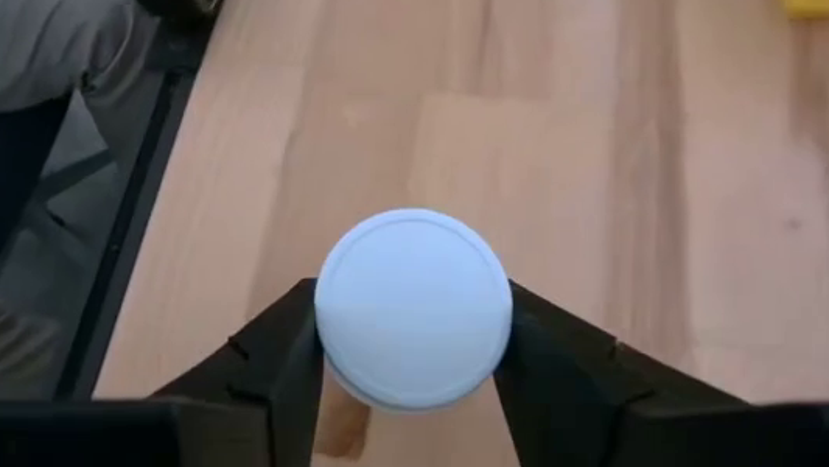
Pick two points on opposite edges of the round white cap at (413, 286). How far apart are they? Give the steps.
Actual size ≈ 3.8 cm
Opposite edges: (413, 209), (413, 410)
Size in pixels = 410 - 209 = 201 px
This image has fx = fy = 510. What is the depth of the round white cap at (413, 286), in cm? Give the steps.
Depth = focal length × actual size / size in pixels = 510 × 3.8 / 201 = 9.6 cm
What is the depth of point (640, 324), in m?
0.16
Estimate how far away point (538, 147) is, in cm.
18.4
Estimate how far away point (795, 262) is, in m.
0.16
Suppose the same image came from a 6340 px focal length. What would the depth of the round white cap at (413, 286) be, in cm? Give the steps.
Depth = focal length × actual size / size in pixels = 6340 × 3.8 / 201 = 119.9 cm
